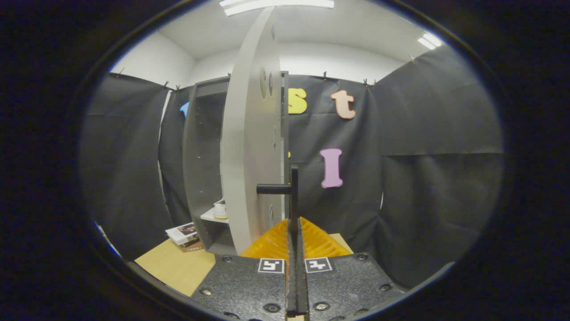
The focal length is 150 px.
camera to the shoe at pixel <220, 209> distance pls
Around 10.2 inches.
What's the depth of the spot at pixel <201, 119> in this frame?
Around 10.2 inches.
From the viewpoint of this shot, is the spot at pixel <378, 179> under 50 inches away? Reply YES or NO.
YES.
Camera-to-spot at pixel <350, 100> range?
Around 22.0 inches.
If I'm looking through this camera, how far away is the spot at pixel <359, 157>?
Around 22.2 inches.
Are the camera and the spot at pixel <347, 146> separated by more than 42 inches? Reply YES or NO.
NO.
